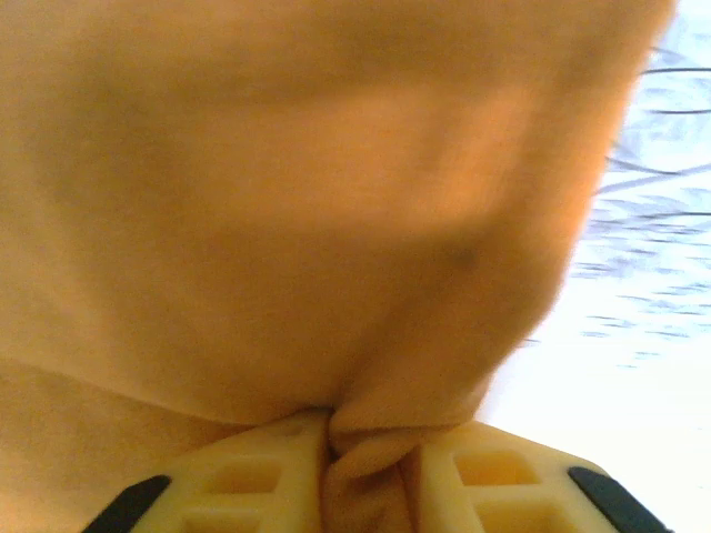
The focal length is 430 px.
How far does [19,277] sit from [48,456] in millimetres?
43

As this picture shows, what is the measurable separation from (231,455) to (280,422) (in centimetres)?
1.3

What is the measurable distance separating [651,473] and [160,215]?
119mm

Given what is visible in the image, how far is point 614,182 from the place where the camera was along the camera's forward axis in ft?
0.279

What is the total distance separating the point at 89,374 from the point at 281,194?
6.0 centimetres

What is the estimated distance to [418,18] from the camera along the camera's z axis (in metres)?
0.074

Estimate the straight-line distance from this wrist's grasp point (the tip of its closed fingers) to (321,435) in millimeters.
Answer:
17

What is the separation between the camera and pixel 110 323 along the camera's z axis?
3.51 inches

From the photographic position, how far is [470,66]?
7.5 centimetres

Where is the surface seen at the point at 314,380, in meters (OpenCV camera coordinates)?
(-0.009, 0.022, 0.084)

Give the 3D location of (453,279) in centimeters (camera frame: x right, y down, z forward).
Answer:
(1.7, 0.2, 7.8)

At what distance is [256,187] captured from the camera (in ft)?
0.263

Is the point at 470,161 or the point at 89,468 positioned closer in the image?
the point at 470,161

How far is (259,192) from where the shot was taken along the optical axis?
80mm

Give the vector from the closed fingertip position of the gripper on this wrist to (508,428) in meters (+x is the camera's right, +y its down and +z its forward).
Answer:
(0.032, 0.002, 0.004)

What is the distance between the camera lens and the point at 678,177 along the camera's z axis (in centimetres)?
8.4

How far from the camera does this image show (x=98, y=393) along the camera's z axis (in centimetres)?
9.5

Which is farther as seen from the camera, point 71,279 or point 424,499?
point 71,279

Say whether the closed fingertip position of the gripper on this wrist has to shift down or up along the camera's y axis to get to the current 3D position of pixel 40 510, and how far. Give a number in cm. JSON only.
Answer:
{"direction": "down", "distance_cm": 2.4}

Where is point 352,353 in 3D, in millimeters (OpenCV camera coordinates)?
(-1, 17, 83)

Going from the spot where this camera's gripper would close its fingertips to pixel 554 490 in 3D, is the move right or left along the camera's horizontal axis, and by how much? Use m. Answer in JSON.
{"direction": "right", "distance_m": 0.026}

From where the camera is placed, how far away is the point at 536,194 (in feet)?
0.243

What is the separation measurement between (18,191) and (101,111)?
0.025m

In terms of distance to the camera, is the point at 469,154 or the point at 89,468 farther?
the point at 89,468
